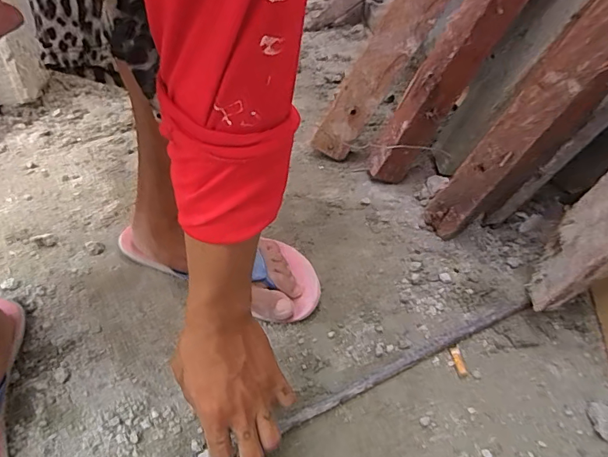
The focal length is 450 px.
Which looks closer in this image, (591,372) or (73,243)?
(591,372)

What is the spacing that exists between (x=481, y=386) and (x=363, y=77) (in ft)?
1.406

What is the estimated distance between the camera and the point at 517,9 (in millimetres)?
539

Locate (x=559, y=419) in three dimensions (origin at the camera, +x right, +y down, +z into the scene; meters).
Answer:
(0.235, 0.179, 0.440)

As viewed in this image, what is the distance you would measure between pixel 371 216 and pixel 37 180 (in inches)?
20.39

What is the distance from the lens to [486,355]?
18.97 inches

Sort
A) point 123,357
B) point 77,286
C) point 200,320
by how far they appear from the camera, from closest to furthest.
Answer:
point 200,320 < point 123,357 < point 77,286

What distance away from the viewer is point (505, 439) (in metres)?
0.420

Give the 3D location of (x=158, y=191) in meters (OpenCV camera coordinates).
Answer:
(-0.157, -0.039, 0.467)

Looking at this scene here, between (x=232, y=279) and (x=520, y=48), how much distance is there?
0.504 meters

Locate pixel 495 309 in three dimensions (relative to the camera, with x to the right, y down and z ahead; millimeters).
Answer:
(209, 90, 518)

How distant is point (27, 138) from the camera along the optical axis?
75.6 centimetres

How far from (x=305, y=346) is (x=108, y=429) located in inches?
8.20

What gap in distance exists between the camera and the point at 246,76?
21.1cm

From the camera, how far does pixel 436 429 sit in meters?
0.419

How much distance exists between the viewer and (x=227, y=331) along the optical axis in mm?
335

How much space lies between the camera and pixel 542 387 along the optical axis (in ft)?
1.513

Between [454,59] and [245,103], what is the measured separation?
44.8 centimetres

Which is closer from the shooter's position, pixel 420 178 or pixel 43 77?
pixel 420 178

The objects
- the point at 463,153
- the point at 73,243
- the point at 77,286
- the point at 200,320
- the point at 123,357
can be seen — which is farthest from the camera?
the point at 463,153

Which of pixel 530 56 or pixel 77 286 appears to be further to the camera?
pixel 530 56

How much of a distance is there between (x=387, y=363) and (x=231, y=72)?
0.352 m

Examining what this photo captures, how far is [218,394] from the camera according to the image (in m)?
0.330
